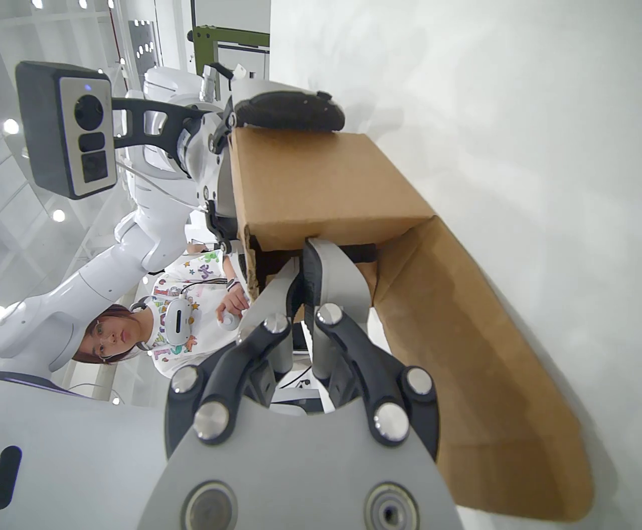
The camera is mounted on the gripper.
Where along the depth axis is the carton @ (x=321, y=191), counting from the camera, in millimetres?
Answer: Roughly 108 mm.
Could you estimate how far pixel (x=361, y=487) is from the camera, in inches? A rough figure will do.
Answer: 2 in.
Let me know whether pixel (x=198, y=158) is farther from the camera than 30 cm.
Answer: nope
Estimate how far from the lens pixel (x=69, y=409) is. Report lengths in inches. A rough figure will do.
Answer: 12 in or so.
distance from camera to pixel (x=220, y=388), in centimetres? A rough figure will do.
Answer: 6 cm from the camera.
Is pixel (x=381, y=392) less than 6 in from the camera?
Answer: yep
